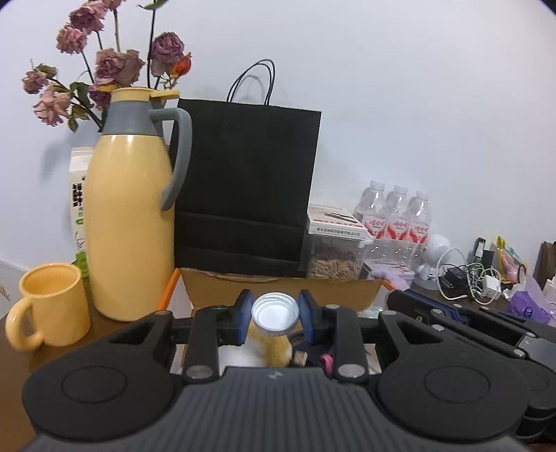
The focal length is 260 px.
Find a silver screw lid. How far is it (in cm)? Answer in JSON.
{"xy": [275, 315], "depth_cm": 12.9}
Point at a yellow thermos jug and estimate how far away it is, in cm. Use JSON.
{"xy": [129, 223], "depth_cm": 27.8}
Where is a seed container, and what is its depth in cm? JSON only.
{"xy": [335, 257], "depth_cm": 45.8}
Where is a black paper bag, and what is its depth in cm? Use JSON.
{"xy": [247, 188], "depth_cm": 43.3}
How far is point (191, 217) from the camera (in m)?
0.439
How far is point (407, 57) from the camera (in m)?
0.466
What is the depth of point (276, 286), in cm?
37.0
